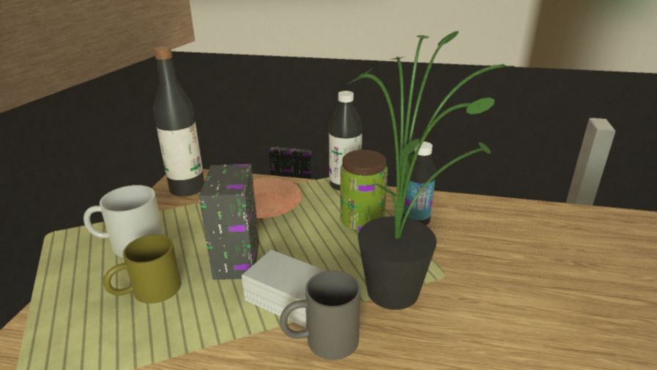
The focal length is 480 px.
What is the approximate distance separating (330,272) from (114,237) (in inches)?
15.91

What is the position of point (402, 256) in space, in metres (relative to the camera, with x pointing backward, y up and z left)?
(-0.661, -0.099, -0.103)

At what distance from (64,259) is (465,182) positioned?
238.2 centimetres

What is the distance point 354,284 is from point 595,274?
0.425m

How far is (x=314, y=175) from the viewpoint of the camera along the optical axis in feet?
9.632

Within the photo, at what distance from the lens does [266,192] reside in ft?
3.322

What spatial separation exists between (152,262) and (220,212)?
121 mm

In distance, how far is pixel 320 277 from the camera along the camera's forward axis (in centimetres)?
65.0

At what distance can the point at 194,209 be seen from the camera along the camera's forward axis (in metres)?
0.965

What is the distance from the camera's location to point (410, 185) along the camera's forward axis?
2.860ft

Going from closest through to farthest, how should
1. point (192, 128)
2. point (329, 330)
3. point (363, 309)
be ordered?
point (329, 330), point (363, 309), point (192, 128)

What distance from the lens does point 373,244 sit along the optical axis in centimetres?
68.5

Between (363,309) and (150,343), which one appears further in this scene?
(363,309)

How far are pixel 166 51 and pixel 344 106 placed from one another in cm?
35.2

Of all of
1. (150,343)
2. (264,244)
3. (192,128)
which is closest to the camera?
(150,343)

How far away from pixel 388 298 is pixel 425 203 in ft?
0.791

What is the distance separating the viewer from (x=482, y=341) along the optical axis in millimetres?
662

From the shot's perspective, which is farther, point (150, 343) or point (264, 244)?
point (264, 244)

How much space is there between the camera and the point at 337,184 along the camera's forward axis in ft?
3.346

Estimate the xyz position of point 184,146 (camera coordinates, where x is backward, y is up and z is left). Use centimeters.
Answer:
(-96.0, 7.7, 29.0)

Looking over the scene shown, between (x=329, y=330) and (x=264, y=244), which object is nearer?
(x=329, y=330)

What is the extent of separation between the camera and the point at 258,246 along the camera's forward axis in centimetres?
85.2

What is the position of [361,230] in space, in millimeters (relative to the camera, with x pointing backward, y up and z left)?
(-715, -69, -49)
